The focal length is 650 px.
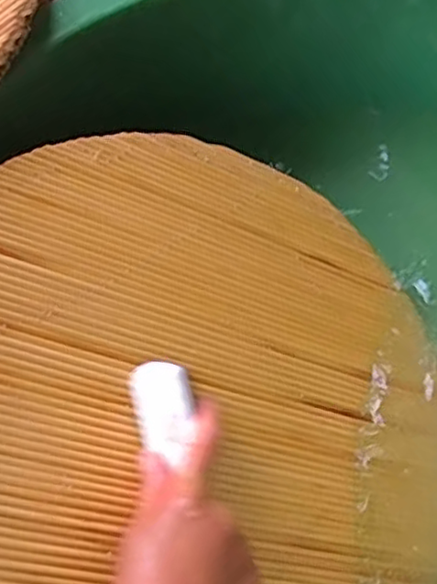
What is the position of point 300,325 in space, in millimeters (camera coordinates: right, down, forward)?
(62, 26, 508)

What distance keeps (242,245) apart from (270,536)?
21.1 centimetres

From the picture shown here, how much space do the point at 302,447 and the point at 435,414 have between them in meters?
0.114

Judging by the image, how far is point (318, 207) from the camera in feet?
1.799

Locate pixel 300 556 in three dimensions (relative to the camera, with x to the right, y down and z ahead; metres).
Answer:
(0.055, 0.181, 0.447)

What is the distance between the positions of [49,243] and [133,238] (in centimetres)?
6.2

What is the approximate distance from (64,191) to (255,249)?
0.500 feet

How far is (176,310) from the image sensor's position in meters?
0.463

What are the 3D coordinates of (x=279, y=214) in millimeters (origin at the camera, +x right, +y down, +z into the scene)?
(48, -61, 526)

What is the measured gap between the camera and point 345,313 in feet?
1.727

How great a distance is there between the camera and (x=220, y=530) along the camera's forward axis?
361 millimetres

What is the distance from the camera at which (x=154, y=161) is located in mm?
484

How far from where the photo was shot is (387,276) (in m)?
0.560

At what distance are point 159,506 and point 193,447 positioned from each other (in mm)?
40

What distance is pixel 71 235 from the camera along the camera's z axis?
44.3 cm

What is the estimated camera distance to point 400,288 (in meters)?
0.557

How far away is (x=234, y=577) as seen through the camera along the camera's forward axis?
1.164 ft
